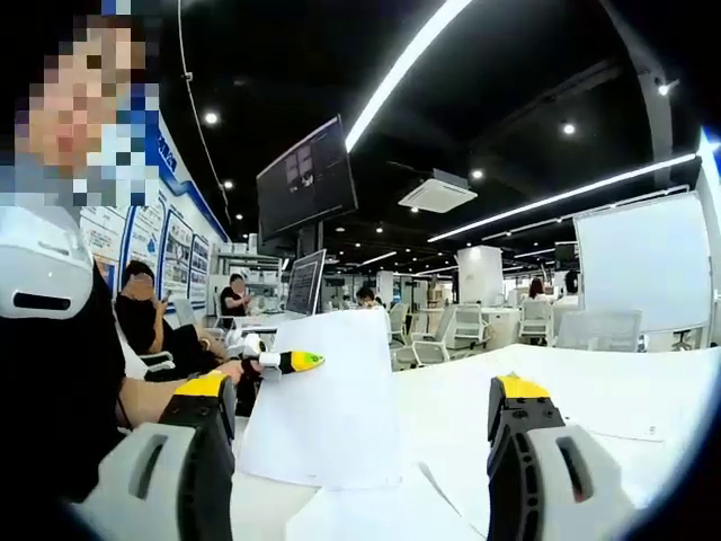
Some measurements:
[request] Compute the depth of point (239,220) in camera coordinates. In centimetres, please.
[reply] 481.6
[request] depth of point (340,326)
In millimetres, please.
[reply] 403
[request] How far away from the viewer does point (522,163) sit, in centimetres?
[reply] 258.5
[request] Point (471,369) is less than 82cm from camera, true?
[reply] yes
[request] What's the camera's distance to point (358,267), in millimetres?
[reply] 5146
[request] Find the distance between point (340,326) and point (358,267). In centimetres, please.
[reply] 474.8
